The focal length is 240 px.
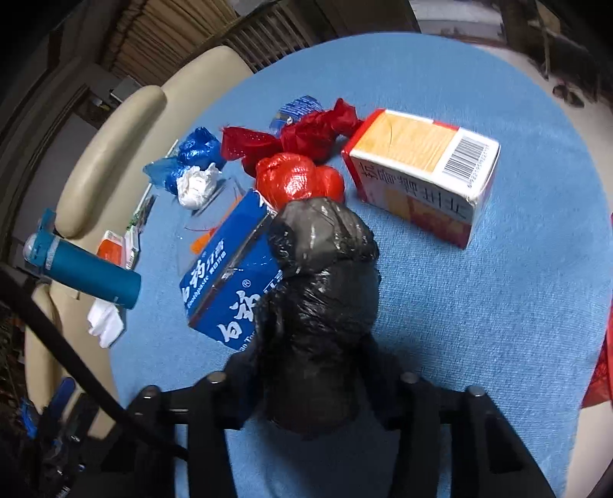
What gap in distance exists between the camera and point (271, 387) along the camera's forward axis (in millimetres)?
89

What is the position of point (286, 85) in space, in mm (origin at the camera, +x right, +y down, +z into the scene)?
(-33, -255, 251)

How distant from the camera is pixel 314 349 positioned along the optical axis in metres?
0.090

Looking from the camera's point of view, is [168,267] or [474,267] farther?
[168,267]

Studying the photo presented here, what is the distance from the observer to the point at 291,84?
0.801ft

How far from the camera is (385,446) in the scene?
7.6 centimetres

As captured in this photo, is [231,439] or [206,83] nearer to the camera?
[231,439]

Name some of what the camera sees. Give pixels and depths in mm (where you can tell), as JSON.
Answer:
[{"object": "red basket", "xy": [600, 368]}, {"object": "black bag", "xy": [318, 307], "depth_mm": 90}, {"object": "blue box", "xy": [230, 284]}]

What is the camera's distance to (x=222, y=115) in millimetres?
316

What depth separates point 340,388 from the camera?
8.9 cm

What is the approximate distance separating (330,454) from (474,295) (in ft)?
0.317

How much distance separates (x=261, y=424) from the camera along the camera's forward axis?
10.8cm

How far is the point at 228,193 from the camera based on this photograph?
0.195 m

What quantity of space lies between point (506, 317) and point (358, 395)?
7.3 centimetres

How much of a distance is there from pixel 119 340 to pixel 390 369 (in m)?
0.327

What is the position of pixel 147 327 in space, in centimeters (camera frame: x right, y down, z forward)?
(-16.6, 5.9, 19.3)

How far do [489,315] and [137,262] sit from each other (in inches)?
14.21

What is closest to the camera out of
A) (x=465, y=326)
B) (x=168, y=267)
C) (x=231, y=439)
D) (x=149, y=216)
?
(x=465, y=326)
